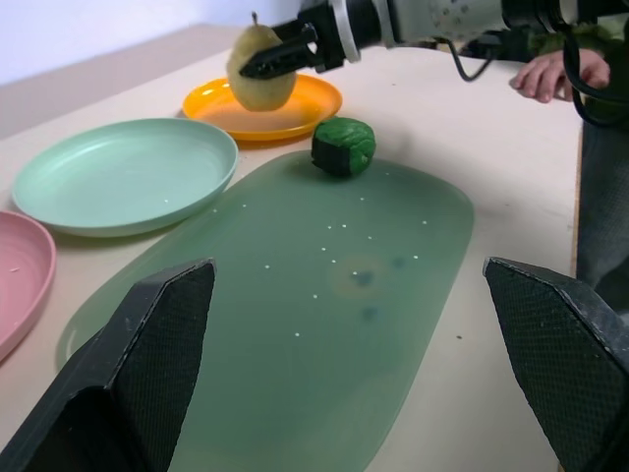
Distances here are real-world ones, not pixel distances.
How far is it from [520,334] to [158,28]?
35.87 inches

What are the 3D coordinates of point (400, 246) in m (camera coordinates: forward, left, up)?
(0.295, -0.066, -0.006)

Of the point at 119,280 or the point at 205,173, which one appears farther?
the point at 205,173

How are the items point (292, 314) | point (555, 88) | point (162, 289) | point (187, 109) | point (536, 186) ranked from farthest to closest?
point (555, 88) > point (187, 109) > point (536, 186) > point (292, 314) > point (162, 289)

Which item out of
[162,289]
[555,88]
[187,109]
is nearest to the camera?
[162,289]

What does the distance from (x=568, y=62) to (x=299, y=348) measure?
29.0 centimetres

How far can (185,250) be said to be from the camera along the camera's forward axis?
29.2cm

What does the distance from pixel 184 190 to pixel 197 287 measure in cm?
28.5

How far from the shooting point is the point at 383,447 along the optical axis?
186 millimetres

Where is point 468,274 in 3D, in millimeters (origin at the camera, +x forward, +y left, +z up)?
(275, -110, -26)

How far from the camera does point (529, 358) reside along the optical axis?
0.082 meters

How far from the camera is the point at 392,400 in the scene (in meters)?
0.205

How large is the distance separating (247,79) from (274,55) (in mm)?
46

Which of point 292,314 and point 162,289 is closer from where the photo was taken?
point 162,289

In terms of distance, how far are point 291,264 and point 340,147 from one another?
0.390ft

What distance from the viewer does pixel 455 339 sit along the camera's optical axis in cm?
23.5

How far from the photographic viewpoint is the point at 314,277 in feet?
0.885

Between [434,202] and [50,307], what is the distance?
11.89 inches

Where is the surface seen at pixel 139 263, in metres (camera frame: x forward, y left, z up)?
(0.281, 0.128, -0.018)

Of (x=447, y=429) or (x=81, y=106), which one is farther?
(x=81, y=106)

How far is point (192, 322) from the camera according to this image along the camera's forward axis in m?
0.084

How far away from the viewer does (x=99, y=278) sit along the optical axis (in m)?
0.270

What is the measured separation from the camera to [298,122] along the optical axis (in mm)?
458
